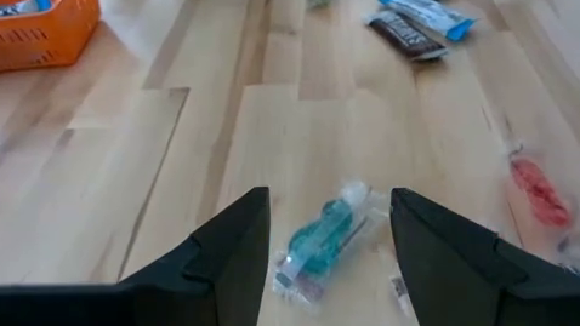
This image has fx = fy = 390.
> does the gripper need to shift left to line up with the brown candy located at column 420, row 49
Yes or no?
No
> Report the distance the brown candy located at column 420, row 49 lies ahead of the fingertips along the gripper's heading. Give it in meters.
0.216 meters from the fingertips.
